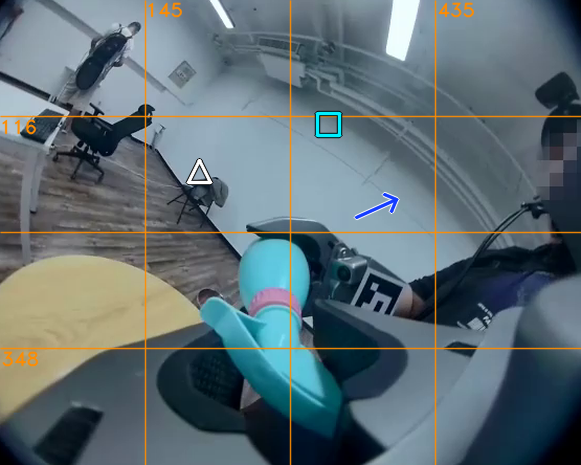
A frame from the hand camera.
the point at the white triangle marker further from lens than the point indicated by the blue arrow Yes
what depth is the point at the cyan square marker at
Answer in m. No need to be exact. 2.5
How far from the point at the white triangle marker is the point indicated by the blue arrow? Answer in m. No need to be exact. 3.9
